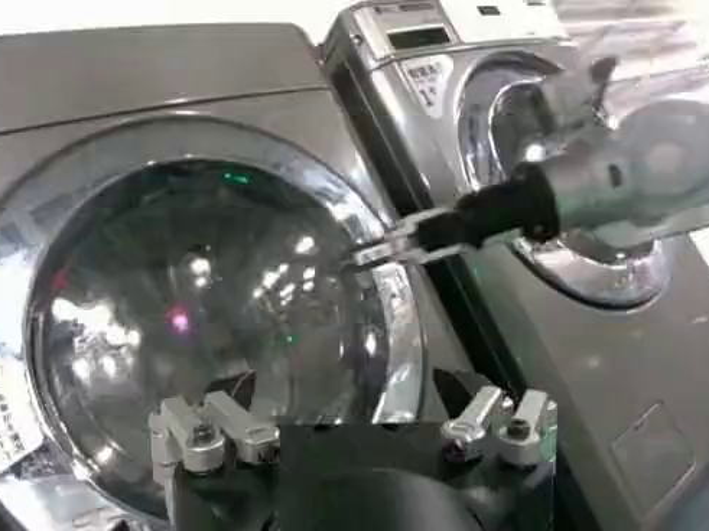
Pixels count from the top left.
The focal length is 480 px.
Estimate how far from the lens the door at (x=181, y=318) is. I need it in m.

Approx. 0.559 metres

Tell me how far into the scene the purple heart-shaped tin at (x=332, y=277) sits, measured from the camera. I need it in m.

I'd need a view that shows the purple heart-shaped tin, and this one doesn't.

Range to the surface at (x=188, y=391), in m?

Approx. 0.537 metres

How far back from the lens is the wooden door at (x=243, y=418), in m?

I can't see the wooden door here.

